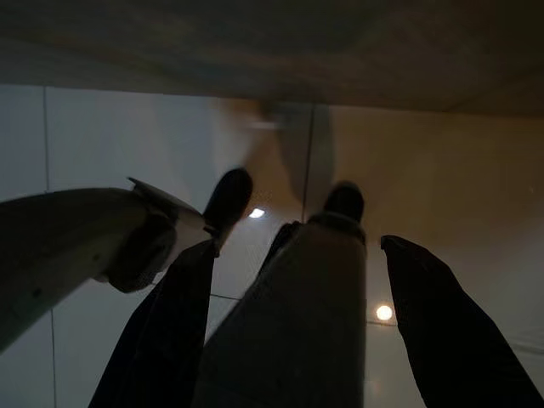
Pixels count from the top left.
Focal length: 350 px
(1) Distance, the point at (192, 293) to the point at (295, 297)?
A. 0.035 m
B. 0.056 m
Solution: B
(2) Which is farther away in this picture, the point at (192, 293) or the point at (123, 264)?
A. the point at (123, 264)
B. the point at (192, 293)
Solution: A
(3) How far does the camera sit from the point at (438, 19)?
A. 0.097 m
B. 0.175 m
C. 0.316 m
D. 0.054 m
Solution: B
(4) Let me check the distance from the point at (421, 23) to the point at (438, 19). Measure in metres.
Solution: 0.009 m
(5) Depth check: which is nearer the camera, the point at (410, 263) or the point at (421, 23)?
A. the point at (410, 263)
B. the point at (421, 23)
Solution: A
